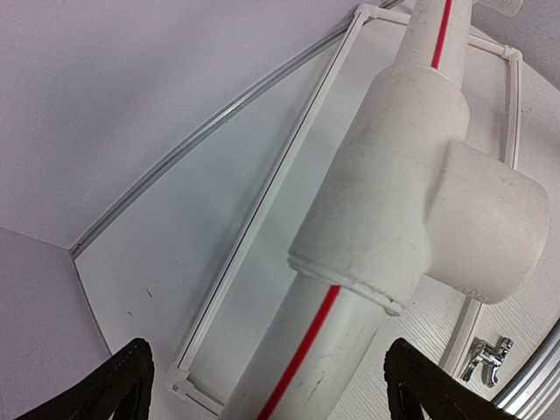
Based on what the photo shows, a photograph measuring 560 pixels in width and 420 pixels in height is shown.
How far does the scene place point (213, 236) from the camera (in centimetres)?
51.0

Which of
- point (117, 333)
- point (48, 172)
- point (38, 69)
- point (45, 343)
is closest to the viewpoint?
point (38, 69)

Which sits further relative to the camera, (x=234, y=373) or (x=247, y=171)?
(x=247, y=171)

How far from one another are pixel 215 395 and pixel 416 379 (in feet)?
1.480

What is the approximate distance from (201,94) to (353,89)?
0.298 meters

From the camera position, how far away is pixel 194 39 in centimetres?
45.2

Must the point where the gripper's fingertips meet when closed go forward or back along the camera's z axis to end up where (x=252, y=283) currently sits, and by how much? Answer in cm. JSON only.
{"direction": "forward", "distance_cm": 37.0}

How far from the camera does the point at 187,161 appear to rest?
22.85 inches

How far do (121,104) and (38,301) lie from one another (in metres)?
0.399

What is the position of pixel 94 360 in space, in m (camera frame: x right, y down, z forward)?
(-0.341, 0.299, 0.446)

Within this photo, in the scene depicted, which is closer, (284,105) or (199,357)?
(199,357)

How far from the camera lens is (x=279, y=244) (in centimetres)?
47.5

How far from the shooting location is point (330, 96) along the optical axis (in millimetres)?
547

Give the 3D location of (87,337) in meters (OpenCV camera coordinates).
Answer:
(-0.369, 0.265, 0.477)

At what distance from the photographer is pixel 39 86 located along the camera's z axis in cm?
33.2

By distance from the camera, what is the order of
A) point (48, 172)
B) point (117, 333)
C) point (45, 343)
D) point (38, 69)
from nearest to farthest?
point (38, 69)
point (45, 343)
point (48, 172)
point (117, 333)

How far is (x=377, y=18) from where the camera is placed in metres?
0.582

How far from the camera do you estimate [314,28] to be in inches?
23.05

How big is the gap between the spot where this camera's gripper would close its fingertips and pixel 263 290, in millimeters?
372

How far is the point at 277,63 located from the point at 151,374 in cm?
64.0

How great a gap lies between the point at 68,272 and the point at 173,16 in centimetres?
57.1

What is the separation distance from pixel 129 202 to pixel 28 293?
11.28 inches

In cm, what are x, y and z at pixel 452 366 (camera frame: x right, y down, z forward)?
(26.4, 23.7, 33.8)

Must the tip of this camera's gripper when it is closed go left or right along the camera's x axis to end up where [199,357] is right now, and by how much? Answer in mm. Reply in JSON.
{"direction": "left", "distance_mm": 122}

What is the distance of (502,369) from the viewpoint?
315mm

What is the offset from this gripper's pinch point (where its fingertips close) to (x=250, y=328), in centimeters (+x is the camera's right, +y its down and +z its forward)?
(-3.5, 14.2, 34.6)

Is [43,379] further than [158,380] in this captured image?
No
